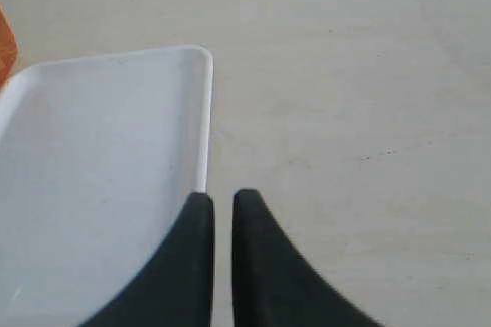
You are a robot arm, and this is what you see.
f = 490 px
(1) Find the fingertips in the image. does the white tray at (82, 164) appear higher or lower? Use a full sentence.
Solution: In the image, the white tray at (82, 164) appears higher than the fingertips.
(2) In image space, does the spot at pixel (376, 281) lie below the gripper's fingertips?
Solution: Yes.
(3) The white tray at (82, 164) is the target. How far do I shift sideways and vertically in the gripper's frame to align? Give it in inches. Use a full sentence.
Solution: The alignment correction needed for the white tray at (82, 164) in the tool frame is 4.1 inches left and 4.4 inches down.
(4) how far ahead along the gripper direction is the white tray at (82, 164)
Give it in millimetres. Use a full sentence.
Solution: Measured along the approach axis, the fingertips are short of the white tray at (82, 164) by 239 millimetres.
